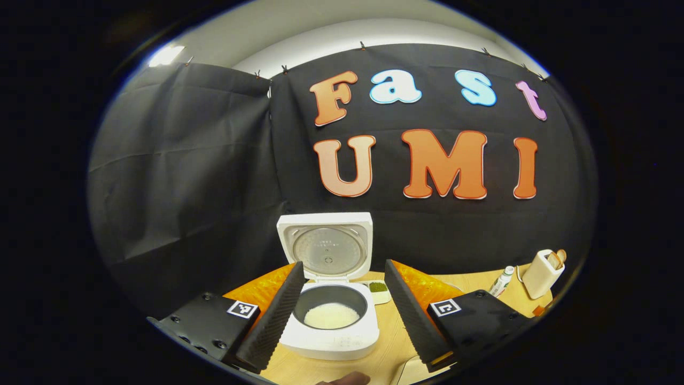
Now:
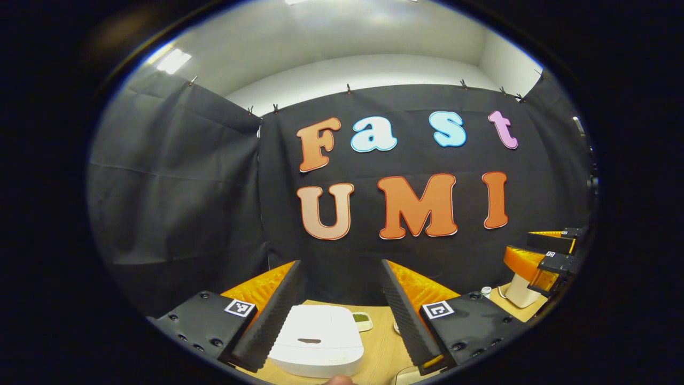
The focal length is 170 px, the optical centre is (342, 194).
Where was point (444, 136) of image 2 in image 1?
[472, 94]
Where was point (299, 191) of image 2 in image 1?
[316, 146]
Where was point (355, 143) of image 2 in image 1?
[374, 95]
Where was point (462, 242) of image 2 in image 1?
[491, 209]
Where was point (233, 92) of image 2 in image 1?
[236, 63]
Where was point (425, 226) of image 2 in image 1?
[453, 186]
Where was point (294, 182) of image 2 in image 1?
[310, 137]
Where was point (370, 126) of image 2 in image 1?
[390, 78]
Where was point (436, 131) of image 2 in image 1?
[463, 88]
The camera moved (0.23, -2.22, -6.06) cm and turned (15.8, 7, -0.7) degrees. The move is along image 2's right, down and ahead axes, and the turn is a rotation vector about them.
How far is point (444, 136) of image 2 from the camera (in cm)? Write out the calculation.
Same point in image 1: (472, 94)
Lens distortion: too large to triangulate
Estimated depth ≈ 68.4 cm
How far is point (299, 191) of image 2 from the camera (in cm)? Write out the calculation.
Same point in image 1: (316, 146)
Lens distortion: too large to triangulate
Estimated depth ≈ 94.9 cm
